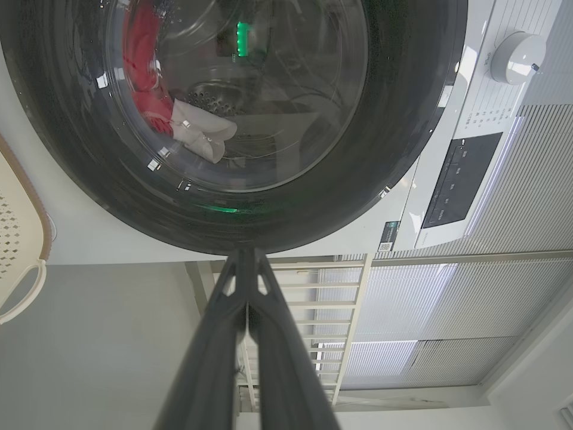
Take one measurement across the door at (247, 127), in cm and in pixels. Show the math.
Real size ~ 48.1 cm
Opposite edges: (34, 127), (435, 127)
Size in pixels = 435 - 34 = 401 px
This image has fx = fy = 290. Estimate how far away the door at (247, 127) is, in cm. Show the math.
Depth = focal length * real size / size in pixels = 290 * 48.1 / 401 = 34.8 cm
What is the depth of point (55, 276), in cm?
66.9
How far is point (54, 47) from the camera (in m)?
0.301
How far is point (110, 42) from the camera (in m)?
0.340
